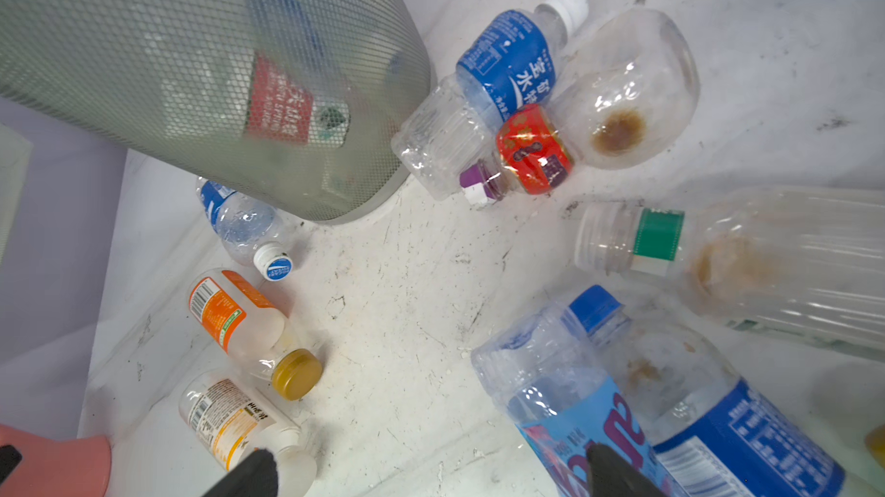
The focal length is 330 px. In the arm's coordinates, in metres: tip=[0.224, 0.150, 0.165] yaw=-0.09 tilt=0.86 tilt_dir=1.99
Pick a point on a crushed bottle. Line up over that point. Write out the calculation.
Crushed bottle: at (547, 378)
Spot straight below the gripper: (535, 408)
Gap right in the picture ≈ 0.025 m
Gap up in the picture ≈ 0.020 m
Picture right, in the arm's axes = (cos(yaw), sin(yaw)) = (cos(-0.09), sin(-0.09)) = (0.996, -0.090)
Picture up, in the arm's axes = (-sin(yaw), cos(yaw)) = (0.090, 0.996)
Move = gap right × picture right + gap up × picture up = 0.025 × (0.996, -0.090) + 0.020 × (0.090, 0.996) = (0.027, 0.018) m
New position = tip + move = (0.224, 0.150) + (0.027, 0.018) = (0.251, 0.168) m
Length of the move = √(0.027² + 0.018²) = 0.032 m
Lined up to begin with (within 0.02 m)? 0.032 ≥ 0.02, so no
